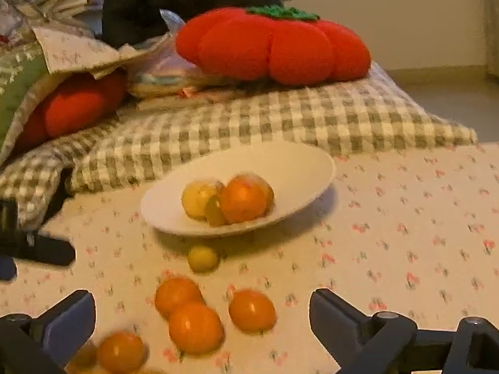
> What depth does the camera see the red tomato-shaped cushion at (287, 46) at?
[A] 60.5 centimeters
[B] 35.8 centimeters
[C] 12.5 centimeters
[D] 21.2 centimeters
A
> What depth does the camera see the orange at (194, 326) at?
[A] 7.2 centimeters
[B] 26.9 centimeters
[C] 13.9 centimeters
B
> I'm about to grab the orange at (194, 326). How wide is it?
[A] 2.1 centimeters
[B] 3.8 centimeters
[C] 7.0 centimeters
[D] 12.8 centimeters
B
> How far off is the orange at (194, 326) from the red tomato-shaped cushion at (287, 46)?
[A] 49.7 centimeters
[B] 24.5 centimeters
A
